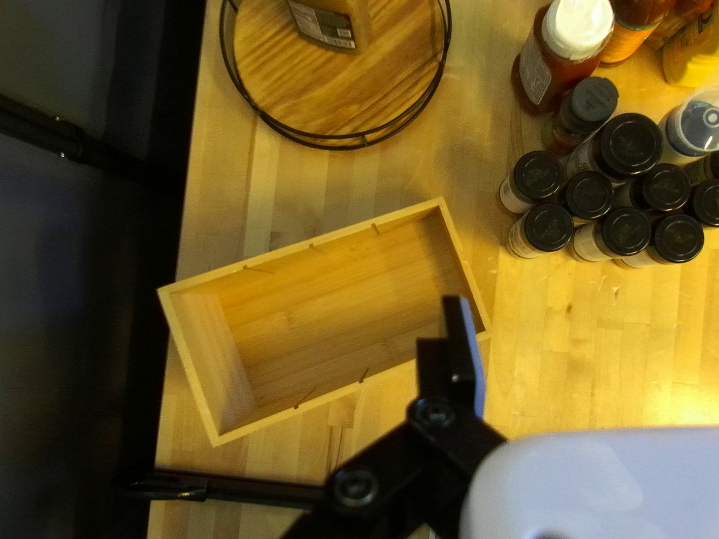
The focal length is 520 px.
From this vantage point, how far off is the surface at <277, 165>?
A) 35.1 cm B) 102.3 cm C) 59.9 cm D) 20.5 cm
C
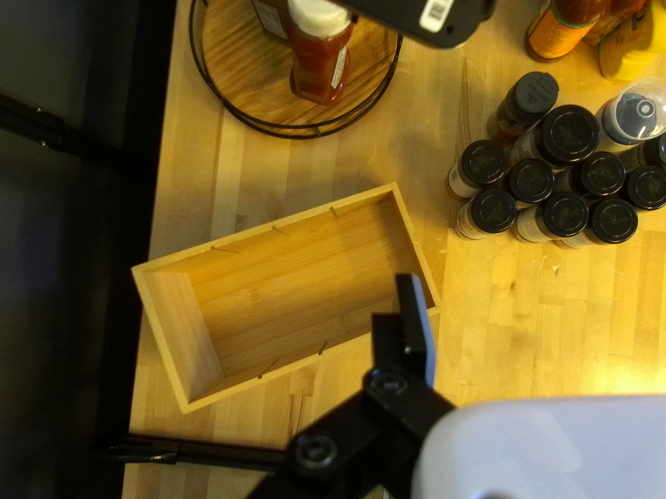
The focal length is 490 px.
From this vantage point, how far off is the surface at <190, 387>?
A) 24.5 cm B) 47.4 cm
B
